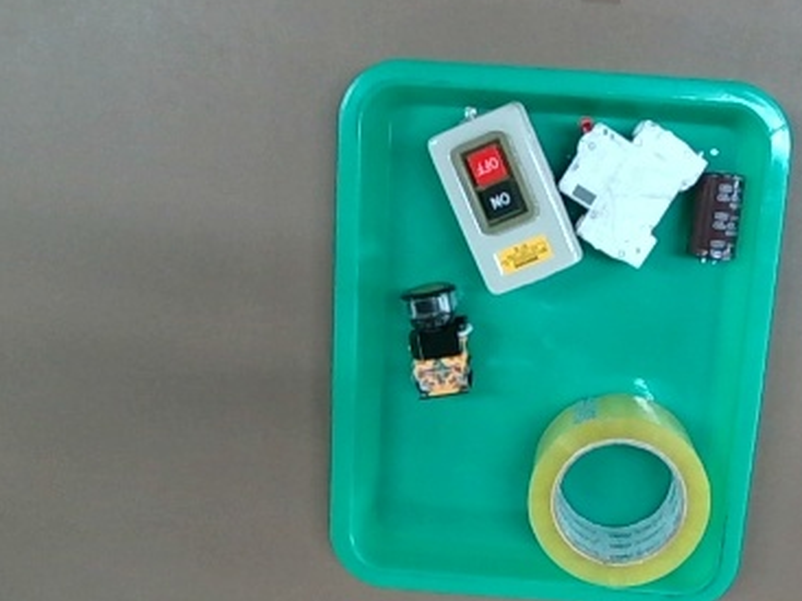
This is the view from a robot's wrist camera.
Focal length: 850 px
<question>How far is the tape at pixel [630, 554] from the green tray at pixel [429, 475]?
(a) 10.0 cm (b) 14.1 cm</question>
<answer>(b) 14.1 cm</answer>
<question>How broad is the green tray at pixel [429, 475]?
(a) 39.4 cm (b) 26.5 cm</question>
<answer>(b) 26.5 cm</answer>
